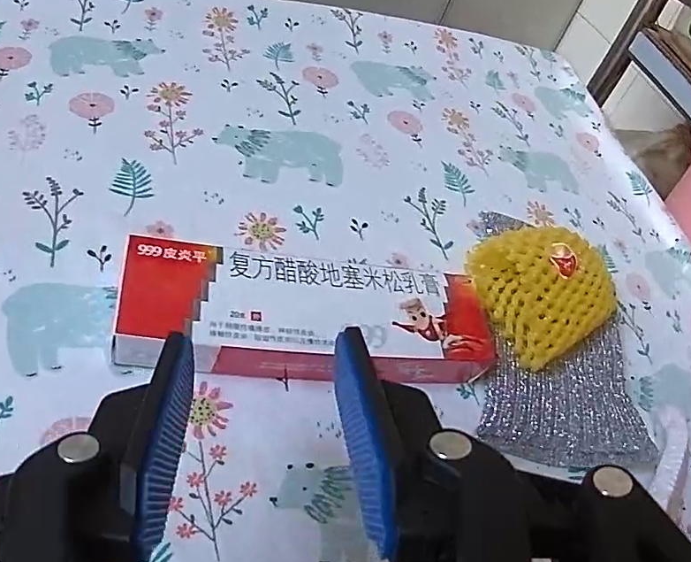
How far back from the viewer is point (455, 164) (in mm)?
308

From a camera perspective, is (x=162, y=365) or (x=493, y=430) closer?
(x=162, y=365)

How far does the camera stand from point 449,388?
21.7cm

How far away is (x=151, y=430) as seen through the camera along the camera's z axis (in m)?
0.085

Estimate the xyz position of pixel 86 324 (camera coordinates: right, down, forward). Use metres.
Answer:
(-0.090, 0.017, 0.176)

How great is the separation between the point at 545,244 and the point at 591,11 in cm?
121.2

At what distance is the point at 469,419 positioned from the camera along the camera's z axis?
211mm

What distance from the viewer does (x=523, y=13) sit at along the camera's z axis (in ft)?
3.703

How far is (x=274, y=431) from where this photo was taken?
180 millimetres

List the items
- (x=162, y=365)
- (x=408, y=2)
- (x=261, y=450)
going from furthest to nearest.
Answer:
(x=408, y=2), (x=261, y=450), (x=162, y=365)

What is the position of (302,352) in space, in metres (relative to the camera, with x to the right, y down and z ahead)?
(-0.014, 0.023, 0.176)

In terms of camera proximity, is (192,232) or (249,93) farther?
(249,93)

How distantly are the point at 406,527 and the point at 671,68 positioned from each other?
744 mm

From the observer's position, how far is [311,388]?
0.195m

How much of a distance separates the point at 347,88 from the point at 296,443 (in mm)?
218

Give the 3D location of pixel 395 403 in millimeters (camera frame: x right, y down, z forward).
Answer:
(10, 23, 100)

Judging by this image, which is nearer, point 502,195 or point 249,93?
point 249,93

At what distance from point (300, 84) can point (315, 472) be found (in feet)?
0.710

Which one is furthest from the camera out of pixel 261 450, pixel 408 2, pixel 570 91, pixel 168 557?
pixel 408 2

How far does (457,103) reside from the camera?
1.149 ft

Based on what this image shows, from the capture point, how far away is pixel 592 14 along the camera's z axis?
112.3 cm

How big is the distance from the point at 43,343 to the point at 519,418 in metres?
0.182

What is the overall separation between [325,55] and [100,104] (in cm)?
15.3
